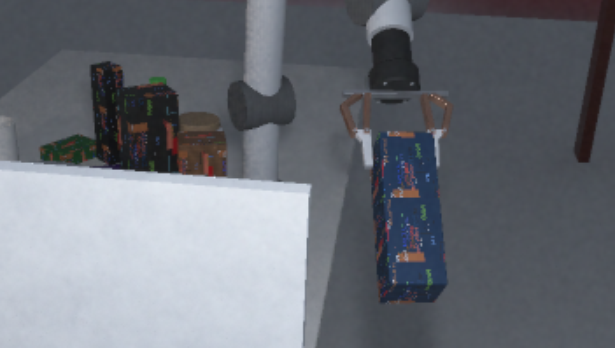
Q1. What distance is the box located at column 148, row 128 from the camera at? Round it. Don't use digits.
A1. one hundred fifty-seven centimetres

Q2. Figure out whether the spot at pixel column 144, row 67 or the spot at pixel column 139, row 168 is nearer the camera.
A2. the spot at pixel column 139, row 168

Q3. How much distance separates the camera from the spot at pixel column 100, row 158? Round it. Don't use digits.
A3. one hundred seventy-three centimetres

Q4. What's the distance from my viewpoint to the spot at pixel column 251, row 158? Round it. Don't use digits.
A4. one hundred fifty-one centimetres

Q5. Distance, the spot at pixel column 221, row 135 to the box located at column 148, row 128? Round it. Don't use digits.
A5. thirteen centimetres

